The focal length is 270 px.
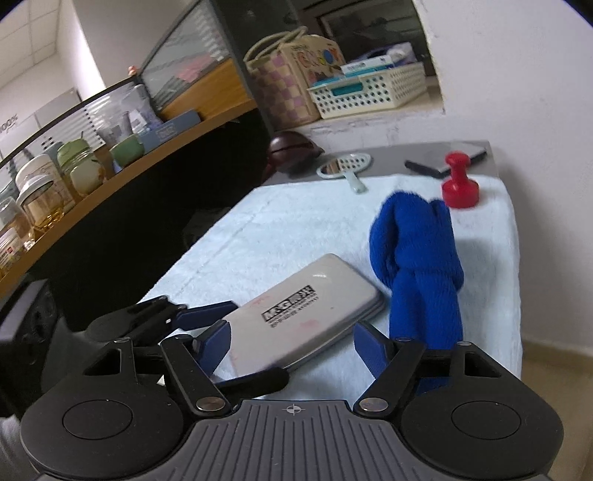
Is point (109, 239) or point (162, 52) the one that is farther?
point (109, 239)

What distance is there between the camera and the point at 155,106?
2.923 feet

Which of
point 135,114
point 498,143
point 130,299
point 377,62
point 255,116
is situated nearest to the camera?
point 498,143

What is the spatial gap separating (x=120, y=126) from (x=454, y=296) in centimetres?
65.1

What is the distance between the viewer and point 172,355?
79mm

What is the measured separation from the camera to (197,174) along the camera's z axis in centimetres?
98.1

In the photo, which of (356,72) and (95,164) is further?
(356,72)

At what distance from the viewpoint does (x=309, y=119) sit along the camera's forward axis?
612mm

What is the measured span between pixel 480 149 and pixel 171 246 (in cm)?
107.6

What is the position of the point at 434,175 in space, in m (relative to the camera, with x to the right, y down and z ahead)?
(0.171, -0.099, 0.295)

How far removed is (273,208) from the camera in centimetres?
40.2

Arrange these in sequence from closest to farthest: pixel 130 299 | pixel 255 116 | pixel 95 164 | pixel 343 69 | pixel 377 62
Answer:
pixel 95 164
pixel 377 62
pixel 343 69
pixel 255 116
pixel 130 299

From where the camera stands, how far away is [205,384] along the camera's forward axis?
6.3cm

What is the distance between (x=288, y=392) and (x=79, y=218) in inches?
17.63

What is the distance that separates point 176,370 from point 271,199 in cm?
38.4

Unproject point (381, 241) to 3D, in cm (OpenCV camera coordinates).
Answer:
(5.6, -1.1, 17.0)

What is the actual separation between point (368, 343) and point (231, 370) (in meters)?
0.128

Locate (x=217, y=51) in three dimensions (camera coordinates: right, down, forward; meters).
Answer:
(-0.188, -0.519, 0.541)

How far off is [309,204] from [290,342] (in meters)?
0.229

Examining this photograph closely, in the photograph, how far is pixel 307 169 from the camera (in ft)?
1.596

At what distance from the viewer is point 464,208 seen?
0.775ft

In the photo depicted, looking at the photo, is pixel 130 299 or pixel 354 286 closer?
pixel 354 286

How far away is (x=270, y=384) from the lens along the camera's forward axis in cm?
15.7
